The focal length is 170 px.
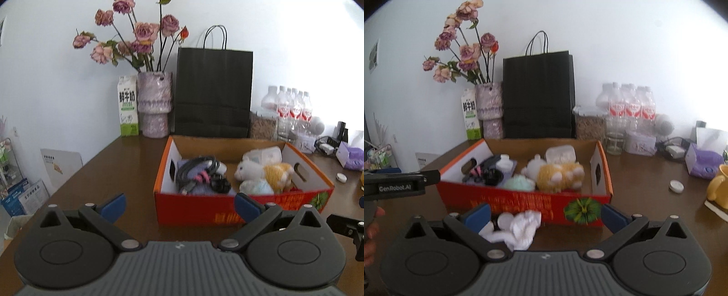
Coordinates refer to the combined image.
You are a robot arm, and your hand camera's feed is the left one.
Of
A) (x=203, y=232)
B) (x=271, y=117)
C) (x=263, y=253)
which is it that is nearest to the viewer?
(x=263, y=253)

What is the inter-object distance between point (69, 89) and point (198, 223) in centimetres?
88.0

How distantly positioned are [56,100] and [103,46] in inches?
22.36

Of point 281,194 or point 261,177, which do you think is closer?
point 281,194

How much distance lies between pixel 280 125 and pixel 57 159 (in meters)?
1.24

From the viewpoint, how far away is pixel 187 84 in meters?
0.53

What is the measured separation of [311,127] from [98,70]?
977 mm

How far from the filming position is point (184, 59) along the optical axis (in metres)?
0.50

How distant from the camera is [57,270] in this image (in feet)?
0.11

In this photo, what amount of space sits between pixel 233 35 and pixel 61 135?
1.02 meters

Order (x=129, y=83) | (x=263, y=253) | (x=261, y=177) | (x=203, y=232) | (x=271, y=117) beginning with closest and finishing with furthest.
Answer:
(x=263, y=253)
(x=203, y=232)
(x=261, y=177)
(x=271, y=117)
(x=129, y=83)

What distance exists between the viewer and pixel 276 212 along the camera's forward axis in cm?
7.8

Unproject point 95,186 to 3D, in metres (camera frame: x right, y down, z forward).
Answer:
(-0.194, 0.077, 0.350)

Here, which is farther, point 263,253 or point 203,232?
point 203,232

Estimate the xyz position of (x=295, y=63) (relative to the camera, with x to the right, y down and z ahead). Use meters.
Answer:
(0.476, -0.369, 0.511)

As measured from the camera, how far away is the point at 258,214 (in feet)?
0.31

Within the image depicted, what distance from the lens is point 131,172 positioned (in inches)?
16.00

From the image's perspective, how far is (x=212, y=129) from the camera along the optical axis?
0.58 meters

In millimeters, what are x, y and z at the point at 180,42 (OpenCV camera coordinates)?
(0, -299, 393)

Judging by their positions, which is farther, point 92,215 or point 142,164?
point 142,164

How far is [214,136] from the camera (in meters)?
0.58

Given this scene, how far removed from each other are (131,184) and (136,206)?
7.3cm

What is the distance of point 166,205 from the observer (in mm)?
234
